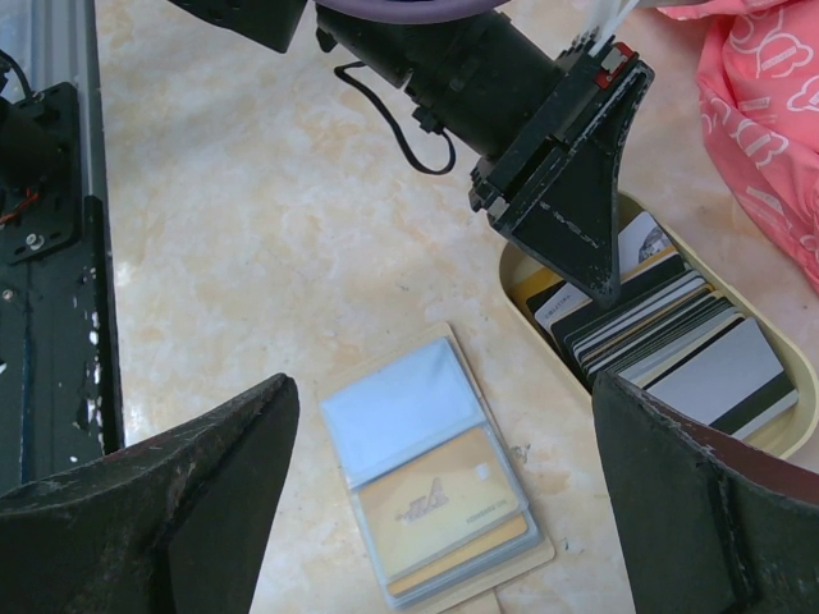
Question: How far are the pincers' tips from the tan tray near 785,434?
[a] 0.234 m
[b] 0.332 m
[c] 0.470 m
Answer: [a] 0.234 m

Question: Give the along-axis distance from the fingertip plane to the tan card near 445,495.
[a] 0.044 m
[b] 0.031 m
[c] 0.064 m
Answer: [a] 0.044 m

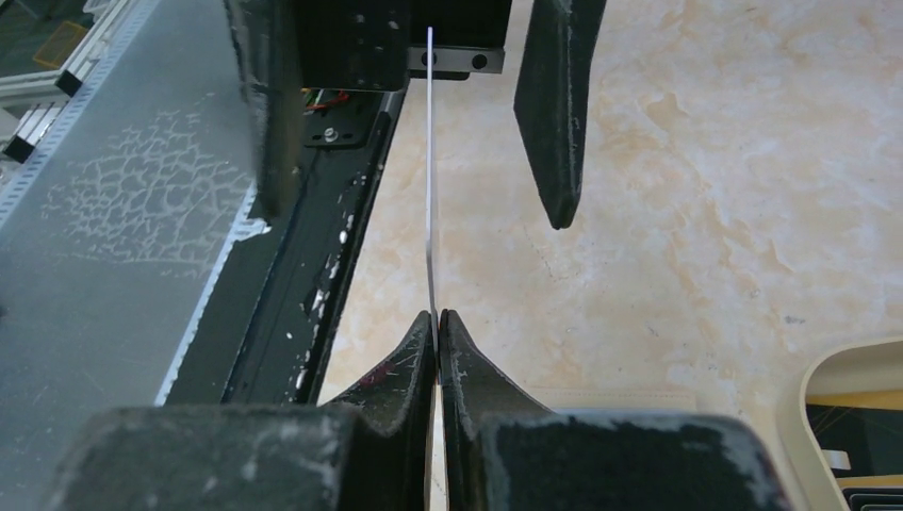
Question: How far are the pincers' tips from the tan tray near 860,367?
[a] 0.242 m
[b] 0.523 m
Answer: [a] 0.242 m

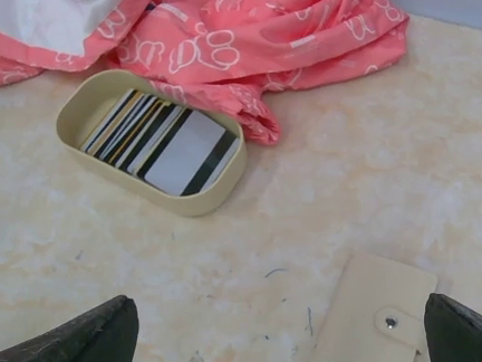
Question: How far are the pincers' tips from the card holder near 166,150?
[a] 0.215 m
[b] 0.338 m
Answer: [b] 0.338 m

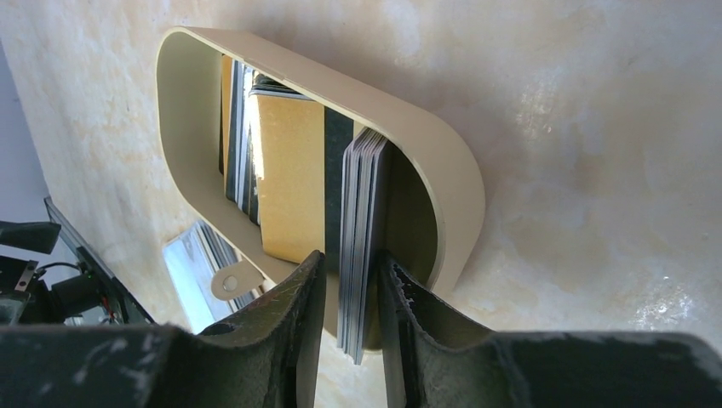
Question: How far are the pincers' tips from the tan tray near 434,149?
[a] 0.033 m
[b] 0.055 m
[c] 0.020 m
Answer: [b] 0.055 m

